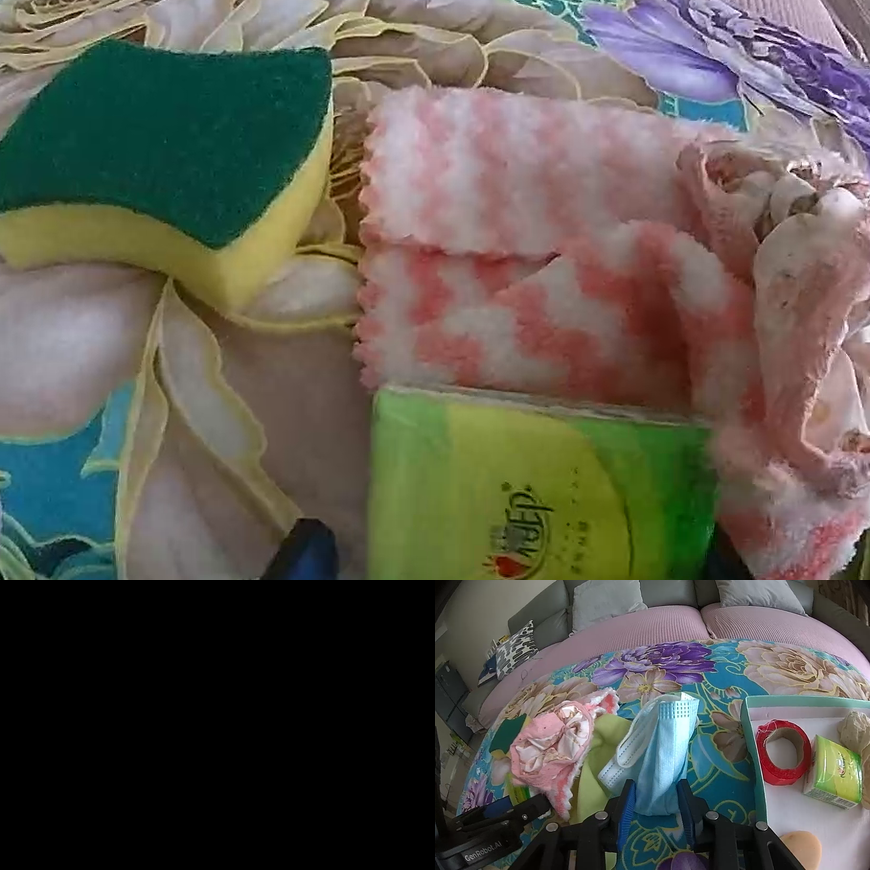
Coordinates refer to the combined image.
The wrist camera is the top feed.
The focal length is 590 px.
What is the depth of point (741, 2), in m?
0.299
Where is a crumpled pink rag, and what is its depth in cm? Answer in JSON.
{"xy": [823, 293], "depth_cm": 8.1}
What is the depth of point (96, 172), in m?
0.115
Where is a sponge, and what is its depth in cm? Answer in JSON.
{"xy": [158, 167], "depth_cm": 11.9}
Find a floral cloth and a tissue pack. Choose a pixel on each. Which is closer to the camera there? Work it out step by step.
Floral cloth: pixel (28, 312), depth ≈ 12.7 cm
Tissue pack: pixel (539, 517), depth ≈ 10.0 cm
Comparison: 10.0 < 12.7
Answer: tissue pack
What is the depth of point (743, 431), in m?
0.086
